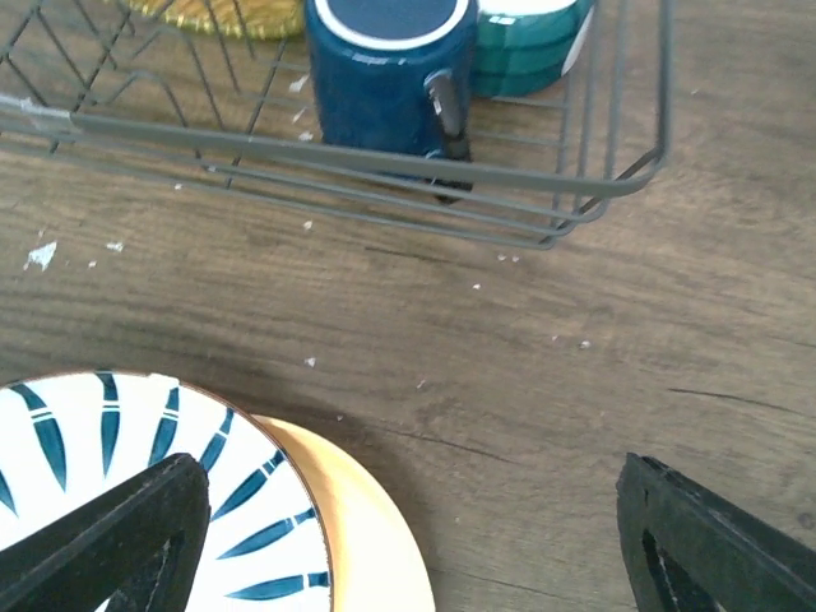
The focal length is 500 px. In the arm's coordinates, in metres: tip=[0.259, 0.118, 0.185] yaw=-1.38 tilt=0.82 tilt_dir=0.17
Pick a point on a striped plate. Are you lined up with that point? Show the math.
Striped plate: pixel (80, 432)
Where the gripper would land if lowered straight down: (407, 498)
Offset right in the image: about -0.143 m
Offset up in the image: about 0.026 m
Image right, in the arm's axes = (cos(yaw), sin(yaw)) = (cos(-1.38), sin(-1.38)) = (0.190, -0.982)
Image up, in the arm's axes = (-sin(yaw), cos(yaw)) = (0.982, 0.190)
Move = offset right * image right + offset up * image up = -0.143 * (0.190, -0.982) + 0.026 * (0.982, 0.190) = (-0.002, 0.145) m
Goal = tip + move = (0.259, 0.118) + (-0.002, 0.145) = (0.257, 0.263) m
Distance to move = sqrt((-0.002)^2 + 0.145^2) = 0.145 m
Lined up (within 0.02 m)? 0.145 >= 0.02, so no
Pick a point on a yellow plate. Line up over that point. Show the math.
Yellow plate: pixel (378, 566)
Where the gripper would land if lowered straight down: (407, 498)
Offset right in the image: about -0.014 m
Offset up in the image: about -0.029 m
Image right, in the arm's axes = (cos(yaw), sin(yaw)) = (cos(-1.38), sin(-1.38)) = (0.190, -0.982)
Image up, in the arm's axes = (-sin(yaw), cos(yaw)) = (0.982, 0.190)
Move = offset right * image right + offset up * image up = -0.014 * (0.190, -0.982) + (-0.029) * (0.982, 0.190) = (-0.031, 0.008) m
Goal = tip + move = (0.259, 0.118) + (-0.031, 0.008) = (0.228, 0.126) m
Distance to move = sqrt((-0.031)^2 + 0.008^2) = 0.032 m
Lined up before moving (within 0.02 m)? 0.032 >= 0.02, so no
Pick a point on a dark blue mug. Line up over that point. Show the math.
Dark blue mug: pixel (392, 60)
Where the gripper would land if lowered straight down: (407, 498)
Offset right in the image: about -0.007 m
Offset up in the image: about 0.178 m
Image right, in the arm's axes = (cos(yaw), sin(yaw)) = (cos(-1.38), sin(-1.38)) = (0.190, -0.982)
Image up, in the arm's axes = (-sin(yaw), cos(yaw)) = (0.982, 0.190)
Move = offset right * image right + offset up * image up = -0.007 * (0.190, -0.982) + 0.178 * (0.982, 0.190) = (0.173, 0.041) m
Goal = tip + move = (0.259, 0.118) + (0.173, 0.041) = (0.432, 0.159) m
Distance to move = sqrt(0.173^2 + 0.041^2) = 0.178 m
Lined up before moving (within 0.02 m)? 0.178 >= 0.02, so no
